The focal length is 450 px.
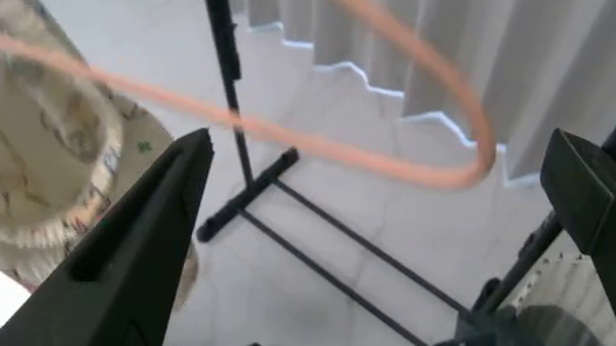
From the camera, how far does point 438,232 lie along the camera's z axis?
1267 mm

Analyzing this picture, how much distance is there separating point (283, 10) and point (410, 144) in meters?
0.744

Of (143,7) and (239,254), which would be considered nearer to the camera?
(239,254)

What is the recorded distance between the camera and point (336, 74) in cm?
166.8

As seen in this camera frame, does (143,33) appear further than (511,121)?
Yes

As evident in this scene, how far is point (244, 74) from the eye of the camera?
1.677 meters

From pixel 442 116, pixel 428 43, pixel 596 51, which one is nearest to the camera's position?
pixel 596 51

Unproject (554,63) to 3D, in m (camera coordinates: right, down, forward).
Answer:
(0.635, -0.280, 1.073)

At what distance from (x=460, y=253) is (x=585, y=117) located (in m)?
0.497

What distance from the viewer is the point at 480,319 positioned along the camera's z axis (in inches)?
25.54

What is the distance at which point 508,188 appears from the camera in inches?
52.91

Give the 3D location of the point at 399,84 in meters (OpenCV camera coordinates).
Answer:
(0.329, -0.315, 1.543)

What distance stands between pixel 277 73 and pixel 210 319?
36.56 inches

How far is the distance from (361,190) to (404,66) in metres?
0.462

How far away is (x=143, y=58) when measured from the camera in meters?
1.738

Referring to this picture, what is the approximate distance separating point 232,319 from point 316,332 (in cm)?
21.3

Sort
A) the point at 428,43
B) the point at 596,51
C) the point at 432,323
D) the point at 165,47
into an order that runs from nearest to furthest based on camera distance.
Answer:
the point at 596,51 < the point at 432,323 < the point at 428,43 < the point at 165,47

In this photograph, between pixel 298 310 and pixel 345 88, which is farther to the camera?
pixel 345 88

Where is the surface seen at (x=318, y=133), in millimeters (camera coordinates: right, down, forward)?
(41, -133, 1497)

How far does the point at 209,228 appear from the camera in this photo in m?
1.262

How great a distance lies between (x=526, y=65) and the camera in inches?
45.33

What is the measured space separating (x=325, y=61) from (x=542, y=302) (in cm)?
115.9

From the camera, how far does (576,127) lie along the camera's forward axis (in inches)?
44.71
